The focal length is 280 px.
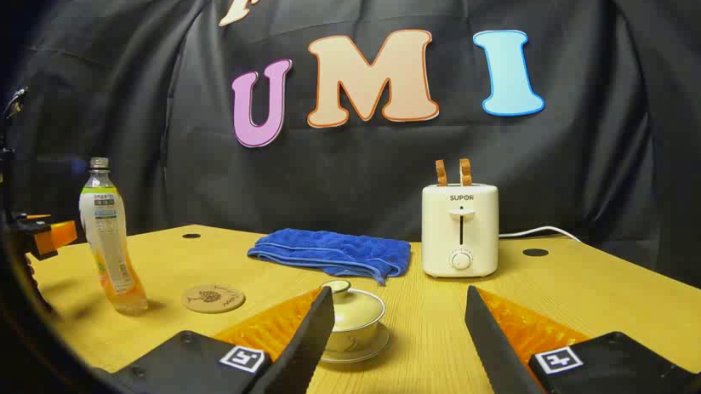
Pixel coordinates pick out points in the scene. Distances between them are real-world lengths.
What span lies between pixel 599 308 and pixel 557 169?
47.8 centimetres

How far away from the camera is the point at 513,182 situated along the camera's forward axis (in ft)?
1.988

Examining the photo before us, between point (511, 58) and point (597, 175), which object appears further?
point (511, 58)

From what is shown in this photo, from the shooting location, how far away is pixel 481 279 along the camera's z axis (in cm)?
40.4

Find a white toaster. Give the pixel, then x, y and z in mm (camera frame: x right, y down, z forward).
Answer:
(459, 226), at (169, 56, 402)

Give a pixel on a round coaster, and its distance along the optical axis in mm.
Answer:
(213, 298), 346 mm

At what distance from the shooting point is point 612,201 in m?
0.473

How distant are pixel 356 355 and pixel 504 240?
1.873 feet

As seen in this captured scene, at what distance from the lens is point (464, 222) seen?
1.306 feet

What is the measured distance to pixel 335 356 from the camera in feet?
0.699

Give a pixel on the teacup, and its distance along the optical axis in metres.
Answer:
[354,311], 0.219 metres

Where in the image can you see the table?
[626, 320]

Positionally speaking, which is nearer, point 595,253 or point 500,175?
point 595,253

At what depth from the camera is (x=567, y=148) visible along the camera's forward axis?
1.735 ft

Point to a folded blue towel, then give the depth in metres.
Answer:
(333, 252), 0.527 metres

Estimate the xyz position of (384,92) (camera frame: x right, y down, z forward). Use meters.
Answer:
(0.089, -0.332, 0.709)

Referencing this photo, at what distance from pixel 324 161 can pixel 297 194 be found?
0.509 feet

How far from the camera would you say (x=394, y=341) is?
25.7cm

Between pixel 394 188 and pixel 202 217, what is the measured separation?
74.0 centimetres

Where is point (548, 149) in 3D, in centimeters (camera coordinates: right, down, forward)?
(49.8, -13.0, 55.1)

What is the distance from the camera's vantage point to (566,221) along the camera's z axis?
1.839 feet

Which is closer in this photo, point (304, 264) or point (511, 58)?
point (304, 264)

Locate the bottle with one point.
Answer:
(107, 243)
